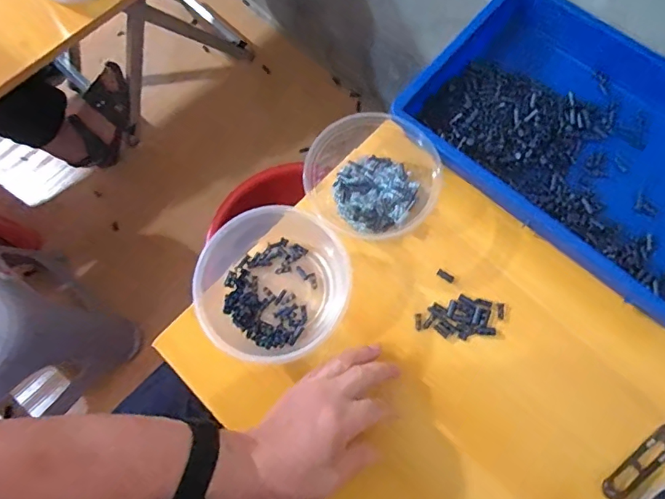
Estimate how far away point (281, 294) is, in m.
0.450
